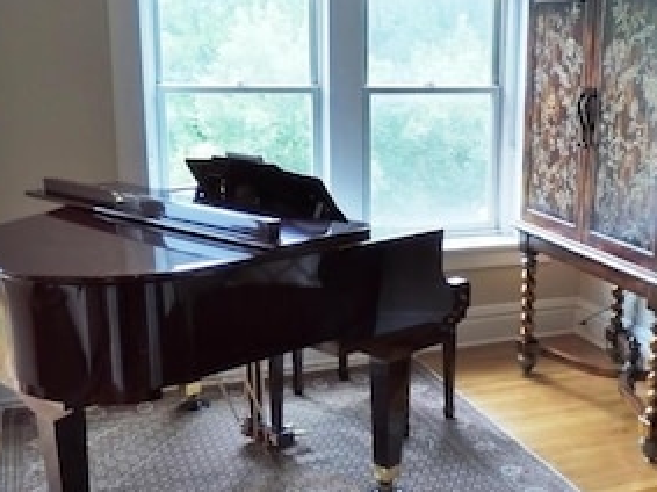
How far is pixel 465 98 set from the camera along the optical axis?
4514mm

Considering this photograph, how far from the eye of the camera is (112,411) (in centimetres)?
387

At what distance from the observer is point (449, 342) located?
3.49 meters

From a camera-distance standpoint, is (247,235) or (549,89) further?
(549,89)

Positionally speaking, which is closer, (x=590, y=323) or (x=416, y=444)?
(x=416, y=444)

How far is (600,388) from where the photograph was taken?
4.05m

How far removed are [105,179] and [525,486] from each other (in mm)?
2144

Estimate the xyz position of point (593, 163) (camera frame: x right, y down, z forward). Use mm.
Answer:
(1049, -327, 3525)

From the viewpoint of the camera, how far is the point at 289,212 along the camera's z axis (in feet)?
9.50

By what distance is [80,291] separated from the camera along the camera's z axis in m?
2.26

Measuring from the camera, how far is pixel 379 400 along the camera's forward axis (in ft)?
9.83

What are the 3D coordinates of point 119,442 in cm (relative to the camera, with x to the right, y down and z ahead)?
(-78, 75, 358)

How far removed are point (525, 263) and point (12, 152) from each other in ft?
7.37

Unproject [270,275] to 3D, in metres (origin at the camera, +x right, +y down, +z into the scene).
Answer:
(-0.15, 0.08, 2.45)

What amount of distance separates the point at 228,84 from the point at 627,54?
177 cm

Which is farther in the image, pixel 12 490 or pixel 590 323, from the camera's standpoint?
pixel 590 323

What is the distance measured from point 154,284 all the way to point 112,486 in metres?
1.27

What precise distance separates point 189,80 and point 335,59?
0.66 metres

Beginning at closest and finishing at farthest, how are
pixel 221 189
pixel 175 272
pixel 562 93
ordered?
pixel 175 272, pixel 221 189, pixel 562 93

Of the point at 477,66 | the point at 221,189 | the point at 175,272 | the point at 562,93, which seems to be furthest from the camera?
the point at 477,66

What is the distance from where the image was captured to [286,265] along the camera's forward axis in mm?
2486

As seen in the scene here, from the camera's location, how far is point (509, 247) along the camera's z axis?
4.58 m

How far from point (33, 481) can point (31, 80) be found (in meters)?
1.57
